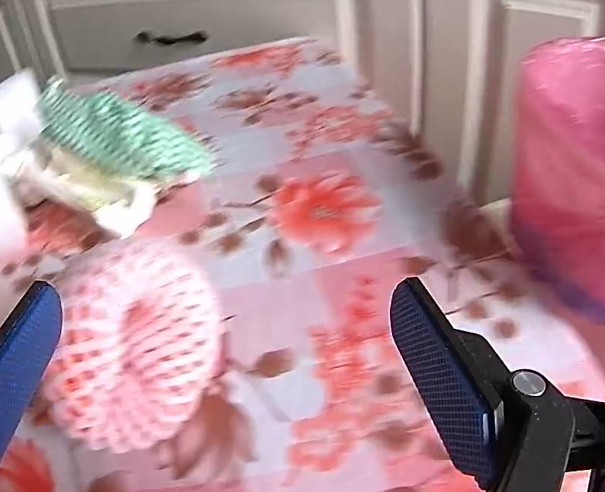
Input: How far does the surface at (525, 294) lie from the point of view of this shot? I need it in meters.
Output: 0.244 meters
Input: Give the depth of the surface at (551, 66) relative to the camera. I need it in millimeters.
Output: 303 millimeters
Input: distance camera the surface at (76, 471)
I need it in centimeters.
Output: 18.5 centimeters
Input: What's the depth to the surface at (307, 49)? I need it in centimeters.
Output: 51.6 centimeters
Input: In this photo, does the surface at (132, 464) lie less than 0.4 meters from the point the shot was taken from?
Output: yes
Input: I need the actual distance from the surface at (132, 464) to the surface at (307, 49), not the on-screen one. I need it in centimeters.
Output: 47.1 centimeters
